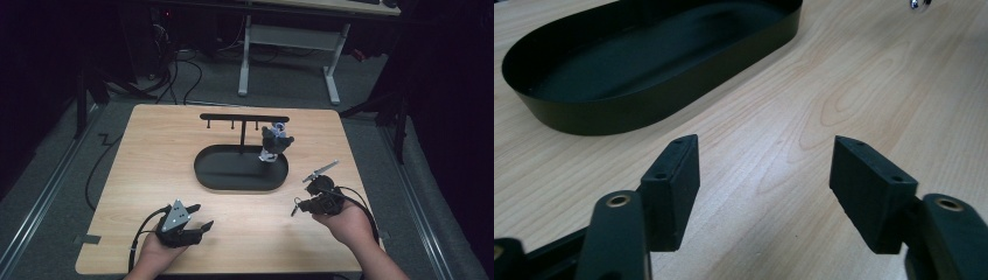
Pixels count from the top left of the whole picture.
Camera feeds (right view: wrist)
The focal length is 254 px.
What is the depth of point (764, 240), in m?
0.130
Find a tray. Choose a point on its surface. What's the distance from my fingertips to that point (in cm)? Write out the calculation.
Where the fingertips would meet: at (762, 156), depth ≈ 11.4 cm
Tray: at (609, 110), depth ≈ 16.4 cm
Ahead = object depth - fingertip depth = 16.4 - 11.4 = 5.0 cm
Right of the fingertips ≈ -9.5 cm
Down from the fingertips ≈ -2.7 cm
Straight-line distance = √(ahead² + right² + down²) = √(5.0² + (-9.5)² + (-2.7)²) = 11.1 cm
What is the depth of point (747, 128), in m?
0.183
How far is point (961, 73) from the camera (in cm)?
22.9
